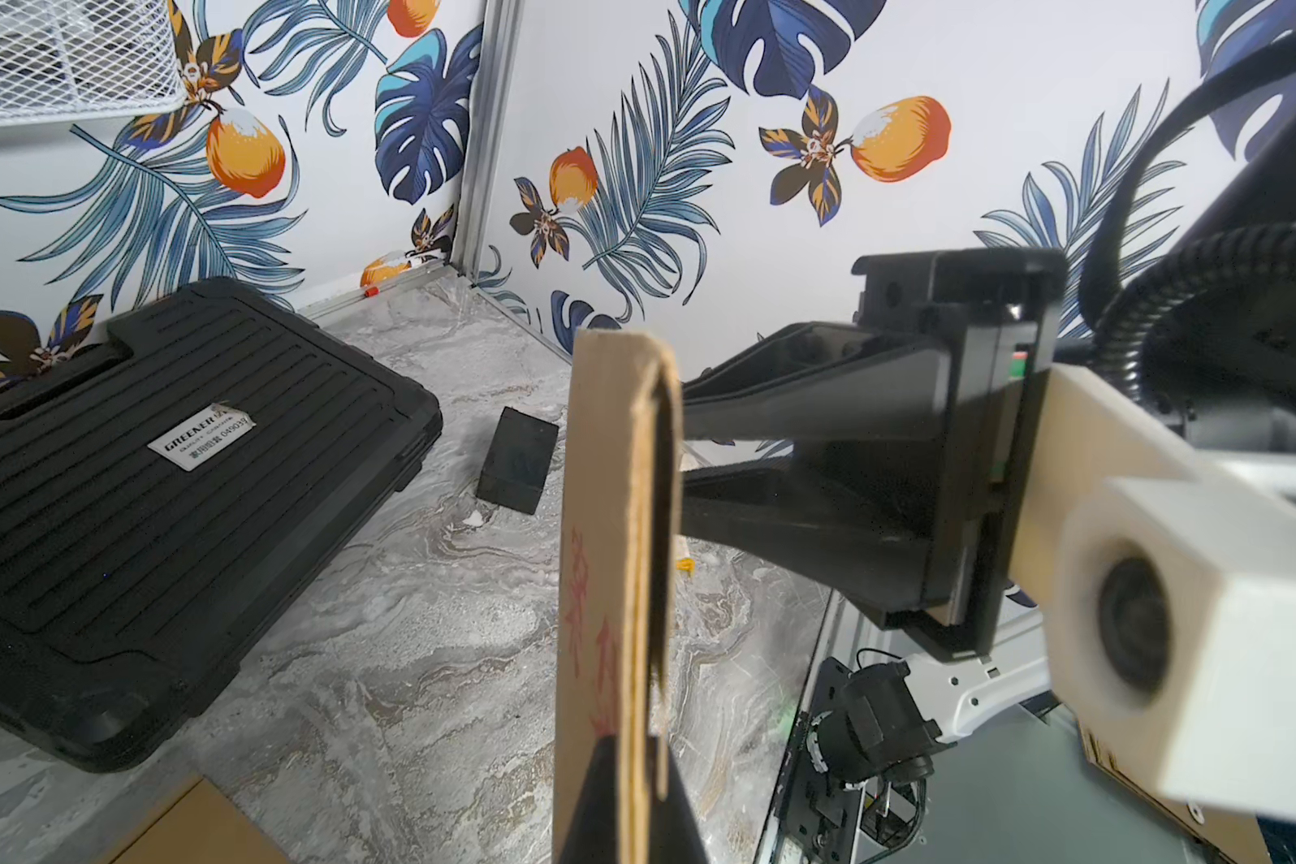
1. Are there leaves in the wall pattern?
Yes, there are leaves.
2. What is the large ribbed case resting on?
A grey marbled surface.
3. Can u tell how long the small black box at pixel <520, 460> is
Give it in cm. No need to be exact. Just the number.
11
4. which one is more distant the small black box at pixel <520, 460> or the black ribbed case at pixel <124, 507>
small black box
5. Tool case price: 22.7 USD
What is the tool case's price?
22.7 USD
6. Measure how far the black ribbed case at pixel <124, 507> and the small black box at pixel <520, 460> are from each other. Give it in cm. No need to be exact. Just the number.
33
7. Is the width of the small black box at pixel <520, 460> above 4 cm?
yes
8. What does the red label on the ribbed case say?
The label isn't red; it is white or silver and reads GREENER.
